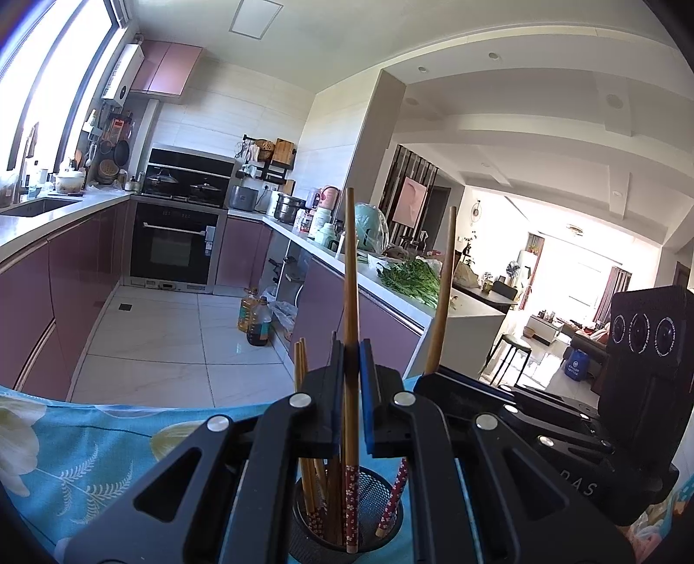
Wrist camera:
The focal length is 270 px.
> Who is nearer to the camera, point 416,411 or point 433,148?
The closer one is point 416,411.
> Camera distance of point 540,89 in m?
Roughly 1.16 m from the viewpoint.
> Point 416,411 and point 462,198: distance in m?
My estimate is 5.14 m.
